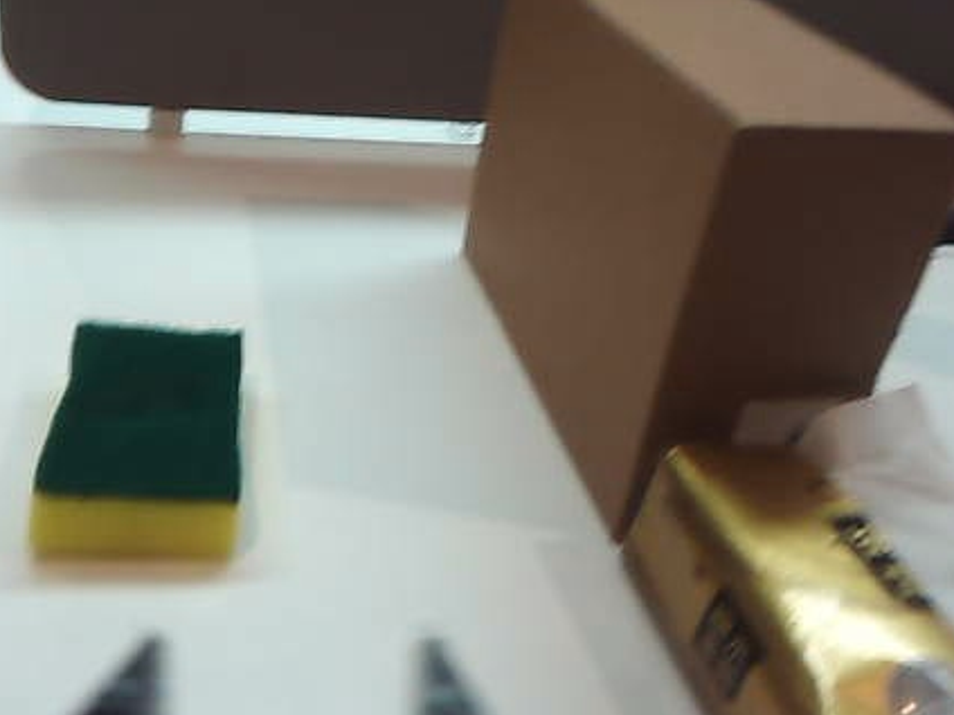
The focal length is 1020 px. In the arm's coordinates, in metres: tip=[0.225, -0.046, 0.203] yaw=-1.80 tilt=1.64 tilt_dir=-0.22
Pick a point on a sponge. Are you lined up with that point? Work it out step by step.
Sponge: at (142, 437)
Going straight down, the gripper lands: below the image
Gap right in the image ≈ -0.071 m
Gap up in the image ≈ 0.242 m
Image right, in the arm's axes = (cos(yaw), sin(yaw)) = (cos(-1.80), sin(-1.80)) = (-0.227, -0.974)
Image up, in the arm's axes = (-sin(yaw), cos(yaw)) = (0.974, -0.227)
Move = gap right × image right + gap up × image up = -0.071 × (-0.227, -0.974) + 0.242 × (0.974, -0.227) = (0.252, 0.014) m
Target = tip + move = (0.225, -0.046) + (0.252, 0.014) = (0.477, -0.032) m
Length of the move = √(0.252² + 0.014²) = 0.252 m
Lined up (within 0.02 m)? 0.252 ≥ 0.02, so no
